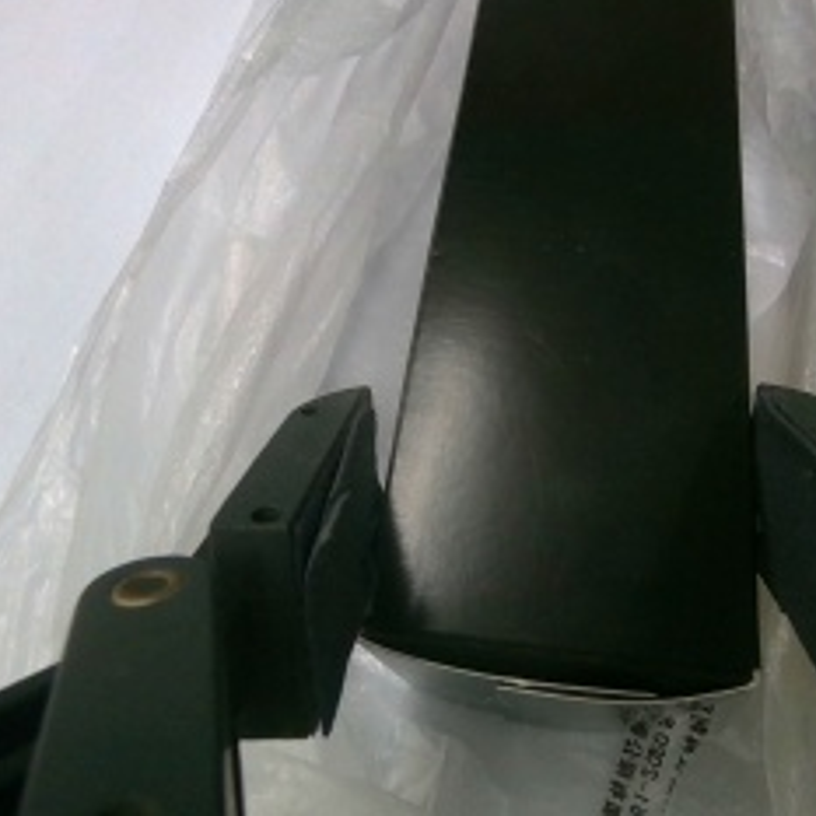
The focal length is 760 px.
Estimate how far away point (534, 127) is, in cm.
11.8
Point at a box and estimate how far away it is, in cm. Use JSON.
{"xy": [586, 236], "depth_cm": 10.5}
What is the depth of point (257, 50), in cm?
22.4
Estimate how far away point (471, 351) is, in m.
0.10
